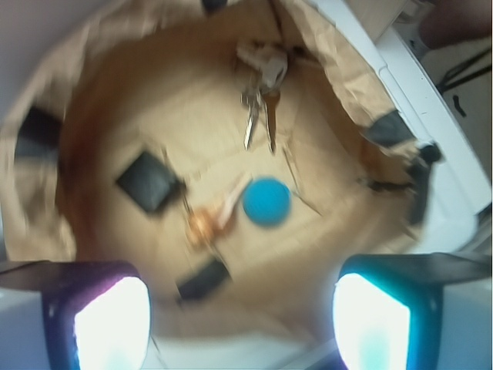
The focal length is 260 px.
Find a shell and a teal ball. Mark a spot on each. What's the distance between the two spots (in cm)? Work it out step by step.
Shell: pixel (215, 216), depth: about 22.6 cm
Teal ball: pixel (266, 203), depth: about 21.1 cm
Gap across the image: about 4.6 cm
Depth gap = 22.6 - 21.1 = 1.5 cm
Straight-line distance = sqrt(gap across the image^2 + depth gap^2) = sqrt(4.6^2 + 1.5^2) = 4.8 cm
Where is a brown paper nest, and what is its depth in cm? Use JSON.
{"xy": [101, 69], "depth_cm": 18.5}
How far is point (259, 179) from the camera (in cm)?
21.5
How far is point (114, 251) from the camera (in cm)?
23.1
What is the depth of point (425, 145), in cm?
12.1
